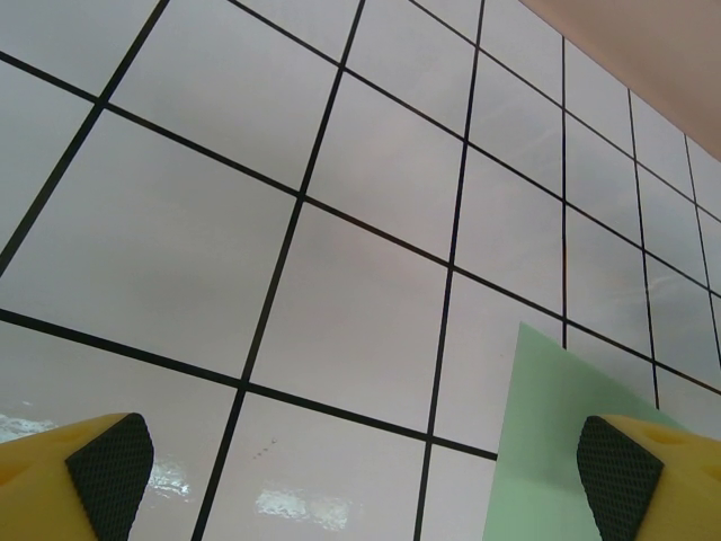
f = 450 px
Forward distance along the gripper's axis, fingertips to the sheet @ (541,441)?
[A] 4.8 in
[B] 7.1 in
A
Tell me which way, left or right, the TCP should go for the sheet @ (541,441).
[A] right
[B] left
A
